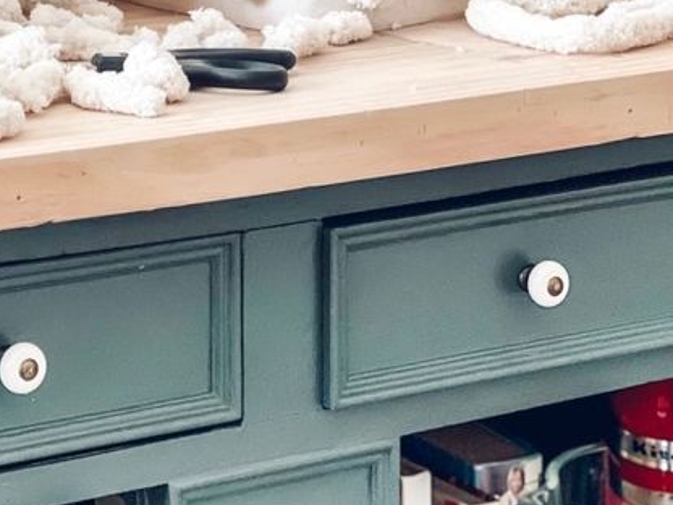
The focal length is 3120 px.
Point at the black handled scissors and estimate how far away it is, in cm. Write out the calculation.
Location: (222, 67)
Edge pixels: (91, 60), (292, 70)
Apparent size = √((292 − 91)² + (70 − 60)²) = 201 px
Real size ≈ 11.9 cm
Depth = focal length × real size ÷ apparent size = 3120 × 11.9 ÷ 201 = 184.7 cm
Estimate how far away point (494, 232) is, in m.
1.89
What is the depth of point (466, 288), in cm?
188.1
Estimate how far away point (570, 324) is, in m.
1.92
